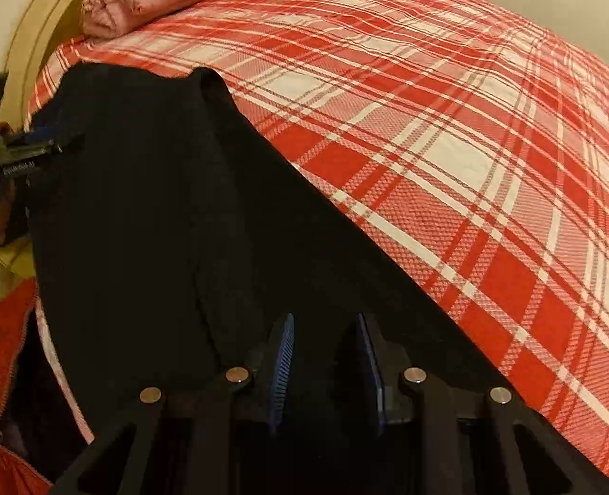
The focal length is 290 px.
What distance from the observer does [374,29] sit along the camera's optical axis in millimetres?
332

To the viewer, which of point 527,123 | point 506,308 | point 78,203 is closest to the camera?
point 506,308

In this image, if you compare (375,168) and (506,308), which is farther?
(375,168)

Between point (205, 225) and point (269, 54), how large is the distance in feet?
0.837

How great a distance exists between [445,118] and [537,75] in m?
0.267

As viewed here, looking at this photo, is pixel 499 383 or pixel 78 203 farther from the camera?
pixel 78 203

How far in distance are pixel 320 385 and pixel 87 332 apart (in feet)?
0.378

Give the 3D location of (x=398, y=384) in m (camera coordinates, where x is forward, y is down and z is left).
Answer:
(0.070, 0.038, -0.025)

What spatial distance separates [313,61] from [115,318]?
0.298 metres

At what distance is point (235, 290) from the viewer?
4.90 inches

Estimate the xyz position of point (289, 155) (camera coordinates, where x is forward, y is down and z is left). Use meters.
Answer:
(0.188, -0.061, 0.011)

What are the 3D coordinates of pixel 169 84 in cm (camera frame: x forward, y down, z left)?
(21.2, -14.7, 12.4)

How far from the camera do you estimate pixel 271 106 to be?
224mm

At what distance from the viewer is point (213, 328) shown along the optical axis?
0.115 m

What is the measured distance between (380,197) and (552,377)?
146 mm

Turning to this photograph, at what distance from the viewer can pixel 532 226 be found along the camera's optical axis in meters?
0.143

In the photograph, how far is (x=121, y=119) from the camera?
191 mm

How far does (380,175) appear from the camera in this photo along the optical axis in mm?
170

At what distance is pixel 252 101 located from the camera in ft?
0.752

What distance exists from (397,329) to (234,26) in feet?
1.589

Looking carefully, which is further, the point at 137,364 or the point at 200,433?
the point at 137,364

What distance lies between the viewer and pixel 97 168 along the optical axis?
0.521ft

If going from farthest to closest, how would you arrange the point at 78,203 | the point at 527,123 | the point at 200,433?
the point at 527,123, the point at 78,203, the point at 200,433
